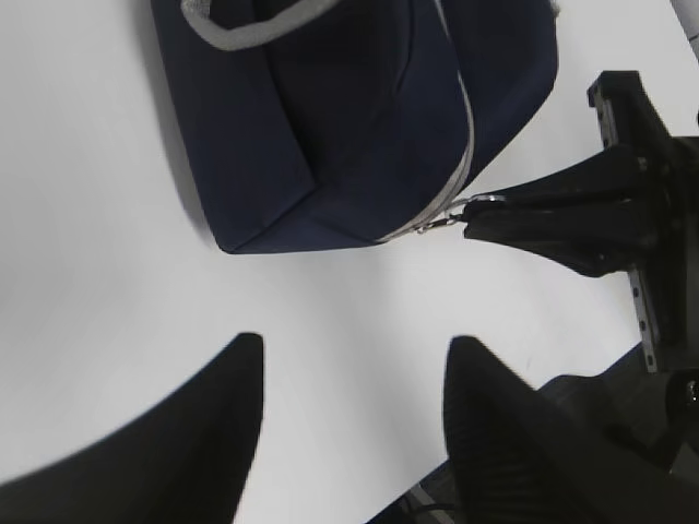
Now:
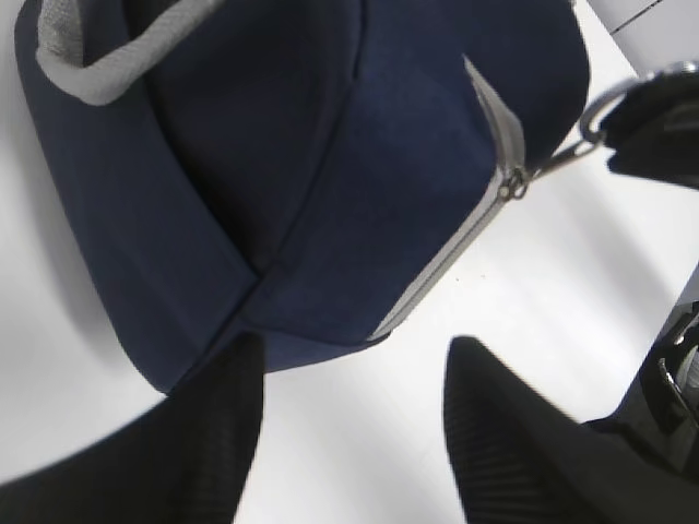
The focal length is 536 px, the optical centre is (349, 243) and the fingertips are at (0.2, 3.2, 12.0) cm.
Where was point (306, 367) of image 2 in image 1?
[330, 252]
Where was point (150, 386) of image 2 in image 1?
[218, 248]
